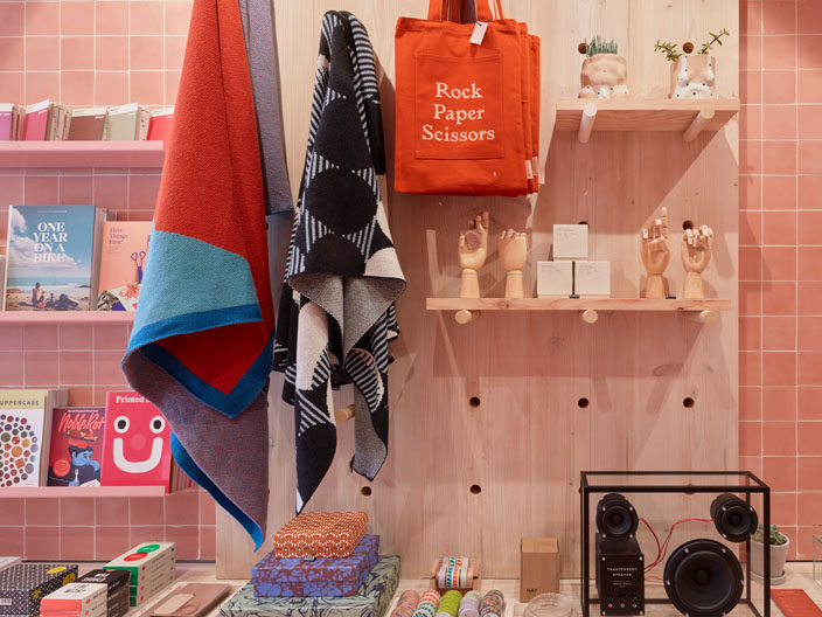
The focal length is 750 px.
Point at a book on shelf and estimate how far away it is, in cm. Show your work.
Pixel: (136, 443)
Edges: (126, 392), (144, 485)
Apparent span = sqrt((144 - 126)^2 + (485 - 392)^2) = 95 px
Real span ≈ 25.3 cm
Distance from the camera = focal length * real span / apparent span = 750 * 25.3 / 95 = 199.7 cm
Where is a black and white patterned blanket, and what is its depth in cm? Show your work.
Pixel: (341, 267)
Edges: (299, 508), (348, 14)
Apparent span = sqrt((348 - 299)^2 + (508 - 14)^2) = 496 px
Real span ≈ 110.5 cm
Distance from the camera = focal length * real span / apparent span = 750 * 110.5 / 496 = 167.1 cm
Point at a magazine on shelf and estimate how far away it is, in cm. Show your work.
Pixel: (122, 263)
Edges: (113, 310), (130, 221)
Apparent span = sqrt((130 - 113)^2 + (310 - 221)^2) = 91 px
Real span ≈ 24.4 cm
Distance from the camera = focal length * real span / apparent span = 750 * 24.4 / 91 = 201.1 cm
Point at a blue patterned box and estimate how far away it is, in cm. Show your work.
Pixel: (315, 573)
Edges: (253, 584), (375, 563)
Apparent span = sqrt((375 - 253)^2 + (584 - 563)^2) = 124 px
Real span ≈ 27.5 cm
Distance from the camera = focal length * real span / apparent span = 750 * 27.5 / 124 = 166.3 cm
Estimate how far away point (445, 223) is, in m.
1.929
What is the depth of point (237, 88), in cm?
171.6
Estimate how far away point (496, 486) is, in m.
1.932
